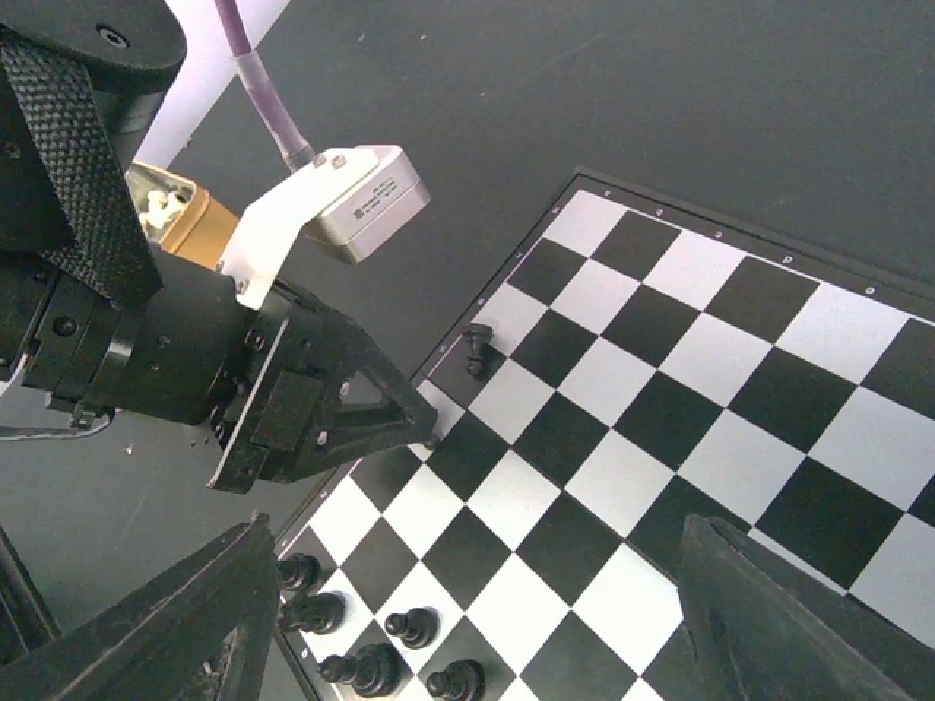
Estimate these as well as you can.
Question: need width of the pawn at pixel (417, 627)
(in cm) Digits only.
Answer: 1.4

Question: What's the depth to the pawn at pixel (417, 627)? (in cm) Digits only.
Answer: 22.8

